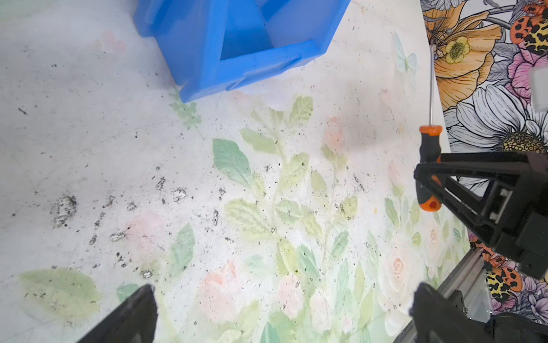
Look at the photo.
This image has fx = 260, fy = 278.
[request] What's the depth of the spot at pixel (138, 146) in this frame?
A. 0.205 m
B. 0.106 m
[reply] A. 0.205 m
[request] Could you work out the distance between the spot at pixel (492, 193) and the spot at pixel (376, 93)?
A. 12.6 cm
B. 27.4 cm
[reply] B. 27.4 cm
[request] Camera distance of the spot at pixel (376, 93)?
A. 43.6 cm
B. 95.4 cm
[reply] A. 43.6 cm
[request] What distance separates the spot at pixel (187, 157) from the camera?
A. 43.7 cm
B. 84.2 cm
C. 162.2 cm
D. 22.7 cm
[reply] D. 22.7 cm
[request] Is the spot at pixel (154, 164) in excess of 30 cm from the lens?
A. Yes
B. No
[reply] B. No
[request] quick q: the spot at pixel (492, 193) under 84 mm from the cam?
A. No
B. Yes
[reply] A. No
